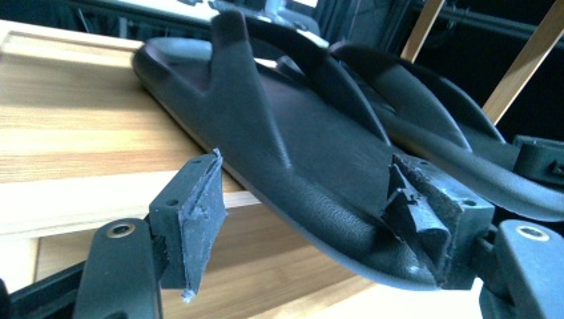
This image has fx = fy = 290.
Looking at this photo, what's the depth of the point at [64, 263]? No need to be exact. 10 inches
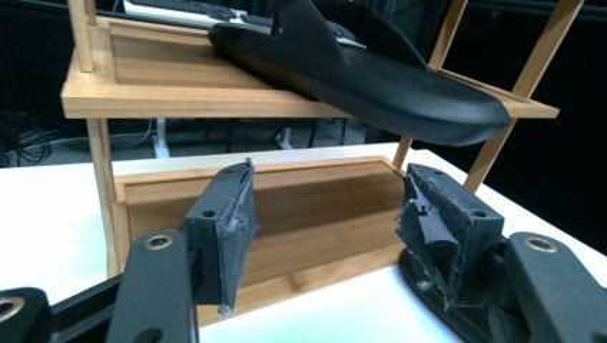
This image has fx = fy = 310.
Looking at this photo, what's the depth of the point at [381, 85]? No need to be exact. 6 inches
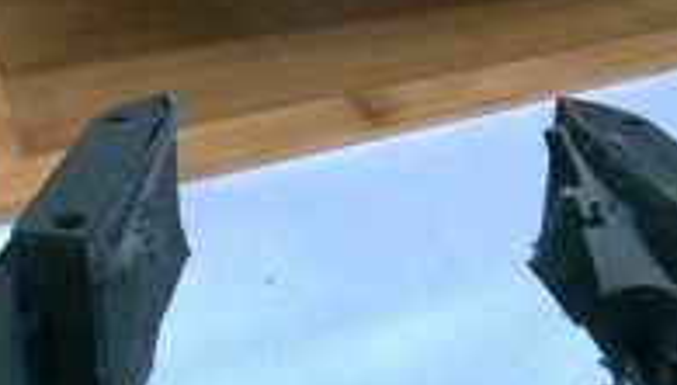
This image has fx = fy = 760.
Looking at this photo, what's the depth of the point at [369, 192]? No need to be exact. 11 inches
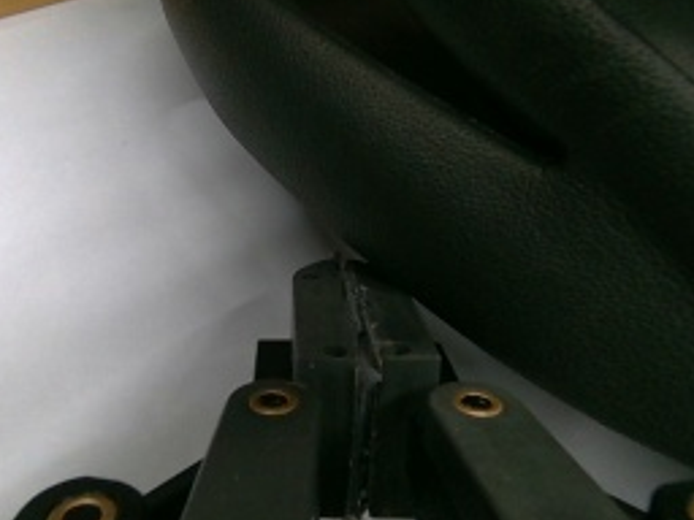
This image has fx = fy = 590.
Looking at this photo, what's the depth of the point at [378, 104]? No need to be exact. 3 inches
